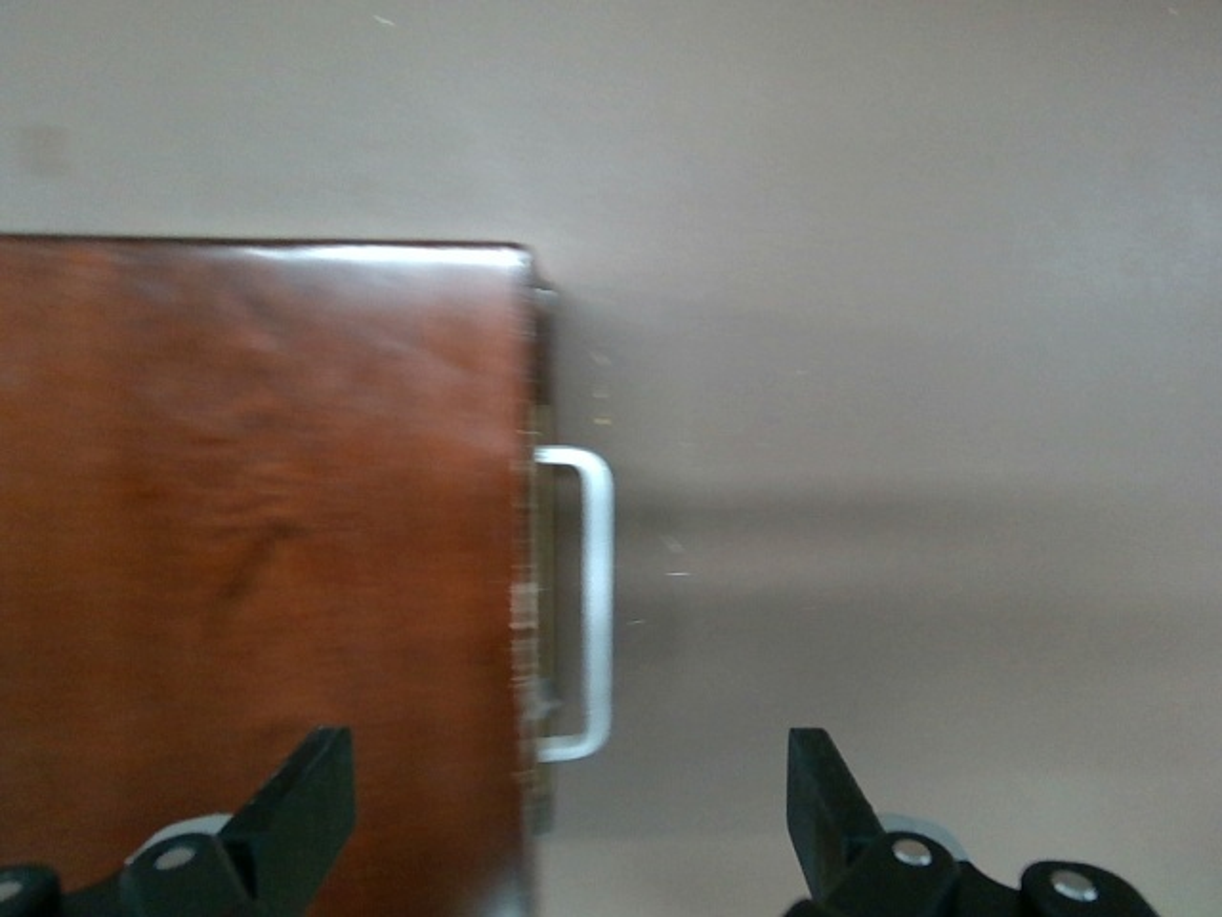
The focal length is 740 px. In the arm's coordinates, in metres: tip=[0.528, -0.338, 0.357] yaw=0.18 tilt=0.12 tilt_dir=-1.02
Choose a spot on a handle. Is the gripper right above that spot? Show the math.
Handle: at (596, 476)
Spot straight below the gripper: (578, 452)
Error right in the image ≈ 0.011 m
Error up in the image ≈ 0.005 m (measured parallel to the ground, though from here the point appears below the landing spot)
Image right, in the arm's axes = (cos(yaw), sin(yaw)) = (cos(0.18), sin(0.18)) = (0.984, 0.179)
Image up, in the arm's axes = (-sin(yaw), cos(yaw)) = (-0.179, 0.984)
Move = error right * image right + error up * image up = 0.011 * (0.984, 0.179) + 0.005 * (-0.179, 0.984) = (0.010, 0.007) m
Target = tip + move = (0.528, -0.338) + (0.010, 0.007) = (0.538, -0.331) m
Distance to move = sqrt(0.010^2 + 0.007^2) = 0.012 m
Lined up (within 0.02 m)? 0.012 < 0.02, so yes
